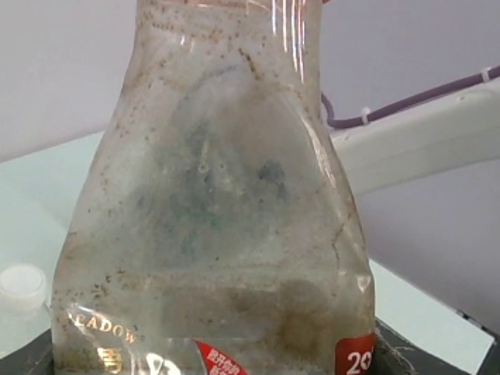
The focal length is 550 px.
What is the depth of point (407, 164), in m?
0.433
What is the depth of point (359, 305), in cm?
10.6
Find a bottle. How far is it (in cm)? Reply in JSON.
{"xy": [213, 292], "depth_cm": 9.6}
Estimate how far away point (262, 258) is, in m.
0.098
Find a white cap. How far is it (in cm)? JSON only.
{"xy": [19, 292], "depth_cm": 35.6}
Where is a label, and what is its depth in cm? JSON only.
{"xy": [354, 351], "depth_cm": 10.6}
